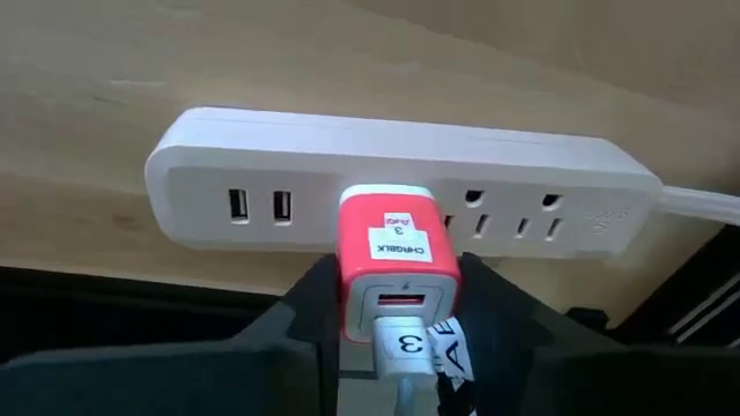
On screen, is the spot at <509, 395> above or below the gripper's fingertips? Below.
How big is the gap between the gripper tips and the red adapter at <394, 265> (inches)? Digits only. 0.9
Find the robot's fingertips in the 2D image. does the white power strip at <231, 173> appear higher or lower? Higher.
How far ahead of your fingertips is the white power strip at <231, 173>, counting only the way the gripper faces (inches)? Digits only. 0.2
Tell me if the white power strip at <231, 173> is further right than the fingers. No.
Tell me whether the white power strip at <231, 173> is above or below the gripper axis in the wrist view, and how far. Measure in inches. 1.1 up
